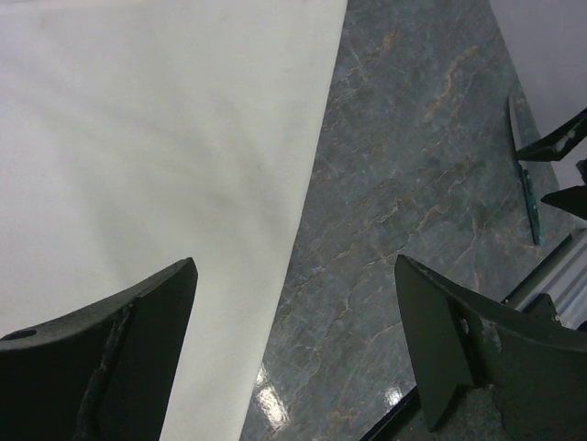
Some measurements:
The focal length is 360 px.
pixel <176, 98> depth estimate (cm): 30.1
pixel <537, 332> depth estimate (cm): 7.2
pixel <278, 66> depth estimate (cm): 35.3
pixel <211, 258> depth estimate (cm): 29.7
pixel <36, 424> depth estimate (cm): 6.3
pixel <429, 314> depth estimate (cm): 11.0
